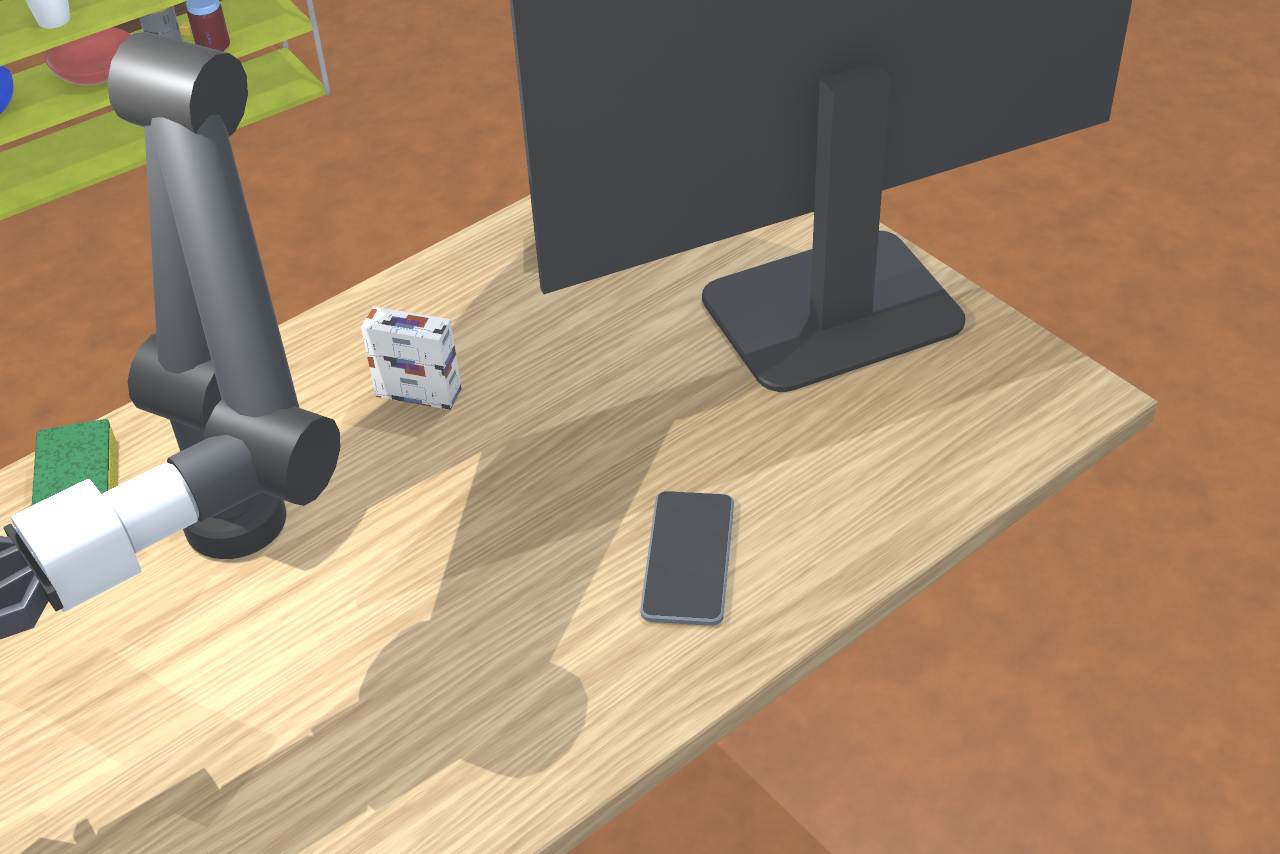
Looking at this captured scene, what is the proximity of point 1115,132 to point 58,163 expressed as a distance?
6.689ft

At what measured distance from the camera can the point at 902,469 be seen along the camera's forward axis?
1.492m

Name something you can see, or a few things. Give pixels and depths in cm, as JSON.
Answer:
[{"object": "phone", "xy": [688, 558], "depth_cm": 141.9}]

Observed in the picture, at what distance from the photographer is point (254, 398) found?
1.204 metres

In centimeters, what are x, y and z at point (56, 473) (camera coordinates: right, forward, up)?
(-51.4, 147.8, -4.1)

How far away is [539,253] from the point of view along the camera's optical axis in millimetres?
1439

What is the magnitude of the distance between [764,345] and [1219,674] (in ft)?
3.537

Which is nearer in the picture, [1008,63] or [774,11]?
[774,11]

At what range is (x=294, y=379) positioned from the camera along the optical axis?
160.6cm

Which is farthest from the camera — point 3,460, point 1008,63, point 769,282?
point 3,460

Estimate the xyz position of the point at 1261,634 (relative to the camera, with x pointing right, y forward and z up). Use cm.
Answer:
(87.6, 236.5, -29.2)

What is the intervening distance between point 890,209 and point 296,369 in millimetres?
1691

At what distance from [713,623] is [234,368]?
440 mm

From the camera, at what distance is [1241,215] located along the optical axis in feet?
9.907

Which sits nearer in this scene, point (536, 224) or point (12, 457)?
point (536, 224)

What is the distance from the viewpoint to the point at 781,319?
5.328ft

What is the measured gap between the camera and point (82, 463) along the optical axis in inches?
58.47

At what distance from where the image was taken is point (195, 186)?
1.207 meters
